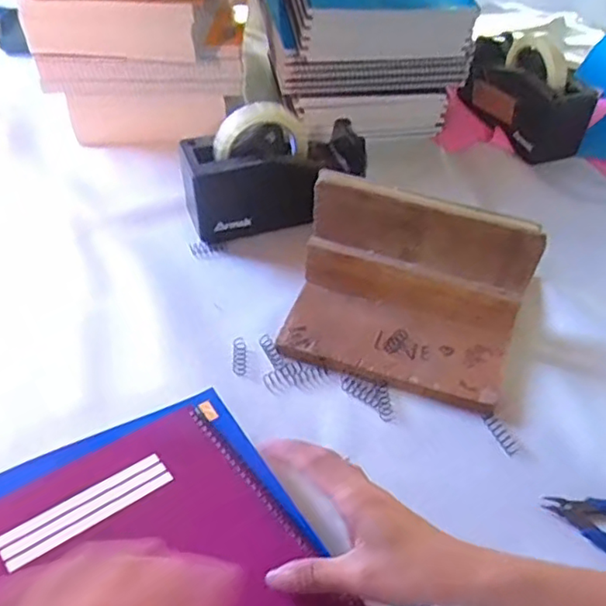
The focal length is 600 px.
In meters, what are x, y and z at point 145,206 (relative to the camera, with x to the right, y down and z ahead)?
(-0.179, -0.109, 0.696)

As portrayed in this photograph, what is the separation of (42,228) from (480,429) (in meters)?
0.496

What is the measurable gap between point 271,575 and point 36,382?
0.297m

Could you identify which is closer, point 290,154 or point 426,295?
point 426,295

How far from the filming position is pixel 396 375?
523 millimetres

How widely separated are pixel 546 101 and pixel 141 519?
661 mm

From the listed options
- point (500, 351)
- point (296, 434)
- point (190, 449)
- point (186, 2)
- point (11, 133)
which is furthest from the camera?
point (11, 133)

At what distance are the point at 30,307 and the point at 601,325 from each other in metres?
0.557

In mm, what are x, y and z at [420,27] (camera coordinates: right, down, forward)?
(134, -314, 701)

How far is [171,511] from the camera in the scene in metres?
0.391

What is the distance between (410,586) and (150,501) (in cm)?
17.9

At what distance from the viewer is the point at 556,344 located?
565 millimetres

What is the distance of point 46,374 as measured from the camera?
0.540m

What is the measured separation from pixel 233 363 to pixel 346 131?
0.289 m

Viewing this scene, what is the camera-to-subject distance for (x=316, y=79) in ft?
2.448

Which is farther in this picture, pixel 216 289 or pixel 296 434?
pixel 216 289

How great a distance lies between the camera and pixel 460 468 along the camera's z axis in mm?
474

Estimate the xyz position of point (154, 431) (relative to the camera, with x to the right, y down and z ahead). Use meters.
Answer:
(-0.108, 0.094, 0.437)

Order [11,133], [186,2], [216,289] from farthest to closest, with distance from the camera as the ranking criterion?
[11,133] → [186,2] → [216,289]

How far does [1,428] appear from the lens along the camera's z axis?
0.499 metres

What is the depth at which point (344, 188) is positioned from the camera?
531 millimetres

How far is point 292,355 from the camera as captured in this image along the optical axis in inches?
21.38

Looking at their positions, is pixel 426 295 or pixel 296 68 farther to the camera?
pixel 296 68
